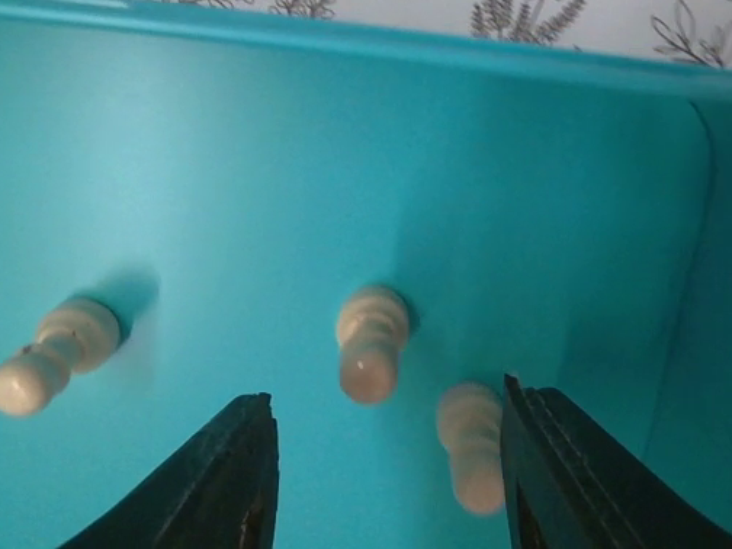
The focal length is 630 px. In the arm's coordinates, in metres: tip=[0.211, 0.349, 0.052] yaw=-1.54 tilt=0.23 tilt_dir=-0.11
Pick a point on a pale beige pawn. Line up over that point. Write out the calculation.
Pale beige pawn: at (469, 407)
Where the gripper would land: (399, 381)
Offset right in the picture ≈ 0.014 m
Offset up in the picture ≈ -0.017 m
Picture right, in the arm's axes = (cos(yaw), sin(yaw)) = (cos(-1.54), sin(-1.54)) = (0.031, -1.000)
Picture up, in the arm's axes = (-sin(yaw), cos(yaw)) = (1.000, 0.031)
Move = offset right × picture right + offset up × picture up = 0.014 × (0.031, -1.000) + (-0.017) × (1.000, 0.031) = (-0.017, -0.015) m
New position = tip + move = (0.211, 0.349) + (-0.017, -0.015) = (0.194, 0.334) m
Length of the move = √((-0.017)² + (-0.015)²) = 0.023 m
Lined up before moving (within 0.02 m)? 0.023 ≥ 0.02, so no
